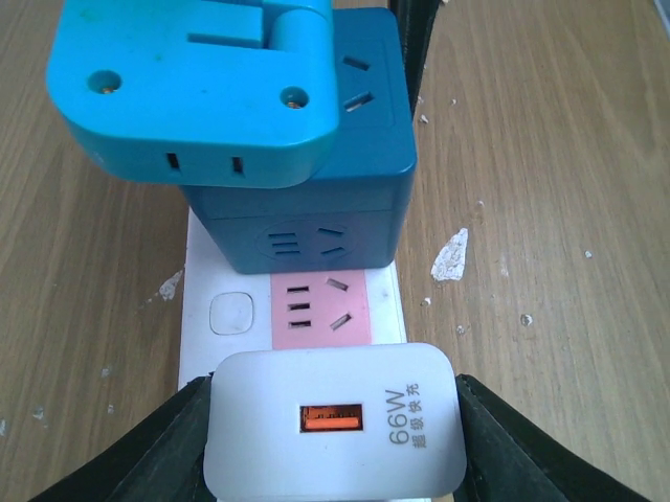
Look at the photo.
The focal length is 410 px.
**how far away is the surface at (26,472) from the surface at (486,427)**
17.4 cm or so.

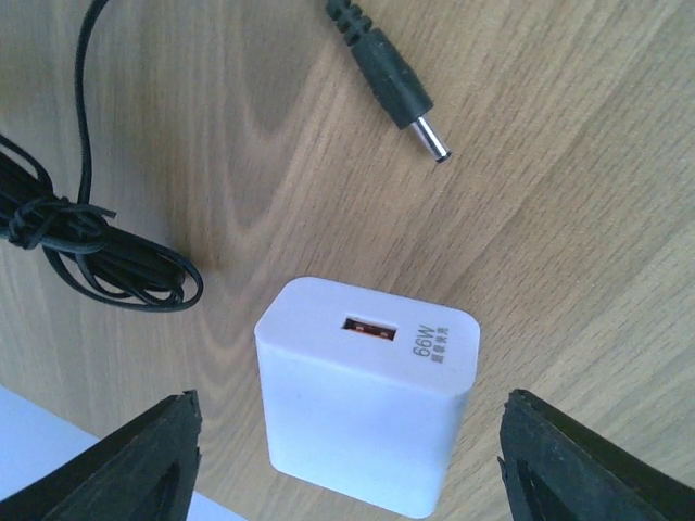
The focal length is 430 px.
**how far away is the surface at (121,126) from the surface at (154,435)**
7.9 cm or so.

